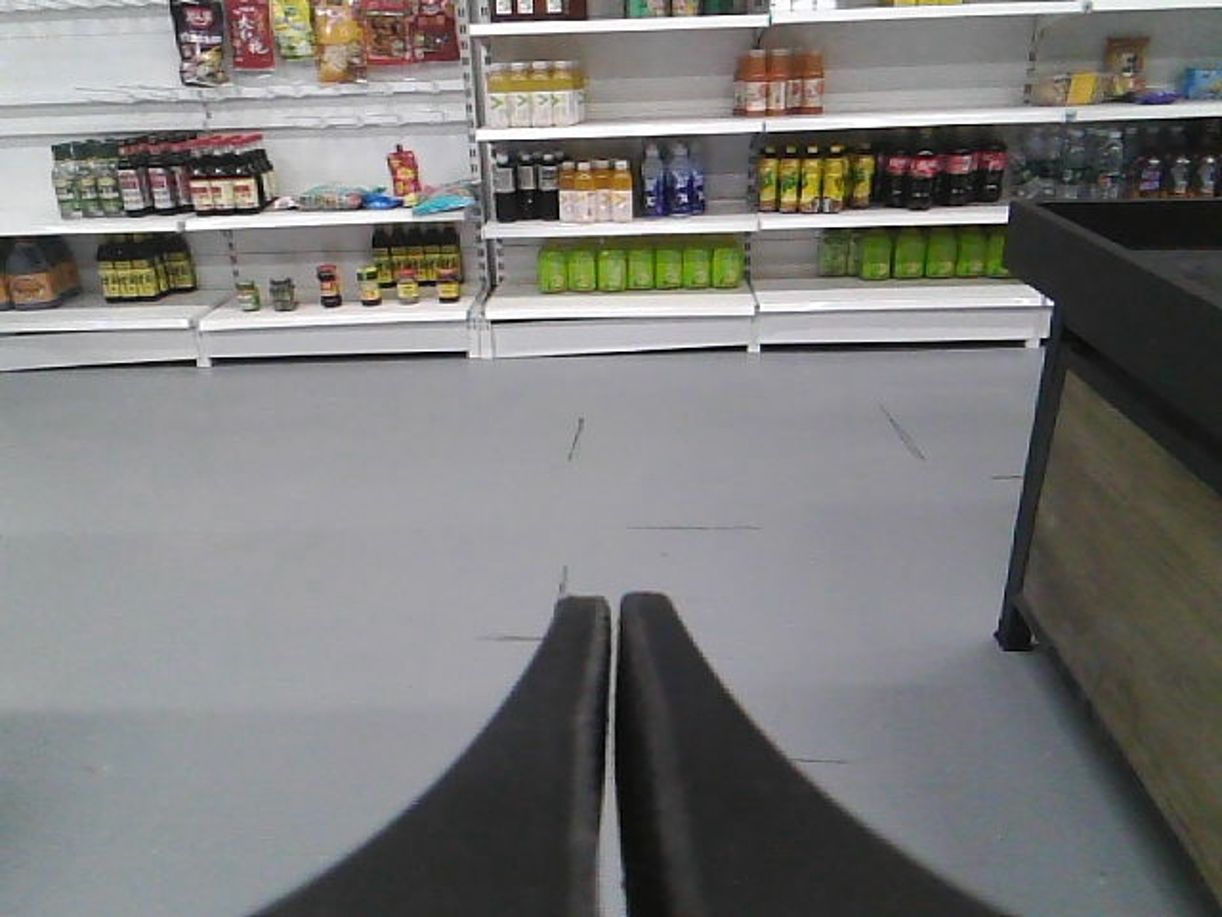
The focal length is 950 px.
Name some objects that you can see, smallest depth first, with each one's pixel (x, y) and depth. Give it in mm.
- white store shelf: [718, 125], 2954 mm
- white store shelf: [978, 214], 2981 mm
- orange bottle: [812, 69], 2987 mm
- white store shelf: [713, 222], 3035 mm
- white store shelf: [821, 293], 3162 mm
- green bottle: [972, 243], 3164 mm
- green bottle: [942, 249], 3181 mm
- green bottle: [877, 243], 3186 mm
- green bottle: [909, 255], 3195 mm
- green bottle: [640, 255], 3195 mm
- green bottle: [669, 256], 3197 mm
- green bottle: [581, 260], 3199 mm
- white store shelf: [506, 302], 3213 mm
- green bottle: [550, 276], 3232 mm
- green bottle: [833, 245], 3267 mm

